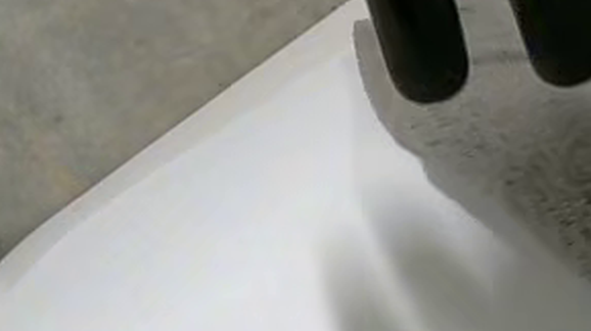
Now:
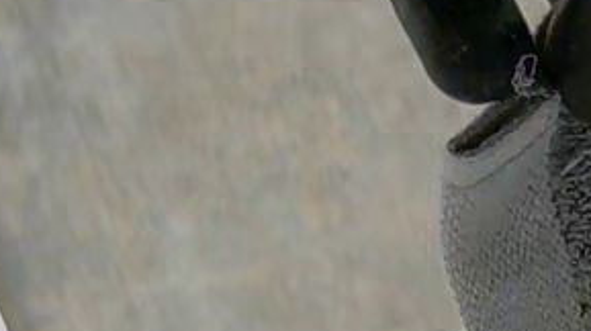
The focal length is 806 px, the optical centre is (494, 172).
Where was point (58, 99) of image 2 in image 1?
out of view
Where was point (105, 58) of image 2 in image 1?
out of view
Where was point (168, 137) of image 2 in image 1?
out of view
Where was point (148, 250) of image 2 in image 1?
out of view
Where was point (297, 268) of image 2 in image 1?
out of view
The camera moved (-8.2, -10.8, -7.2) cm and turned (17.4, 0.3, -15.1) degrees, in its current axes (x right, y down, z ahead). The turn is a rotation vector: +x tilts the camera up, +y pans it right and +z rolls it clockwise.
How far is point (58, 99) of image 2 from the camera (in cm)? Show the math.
In image 1: out of view, so can't triangulate
Depth by eye ≈ 63.1 cm
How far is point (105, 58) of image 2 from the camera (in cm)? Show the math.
In image 1: out of view, so can't triangulate
Depth by eye ≈ 63.7 cm
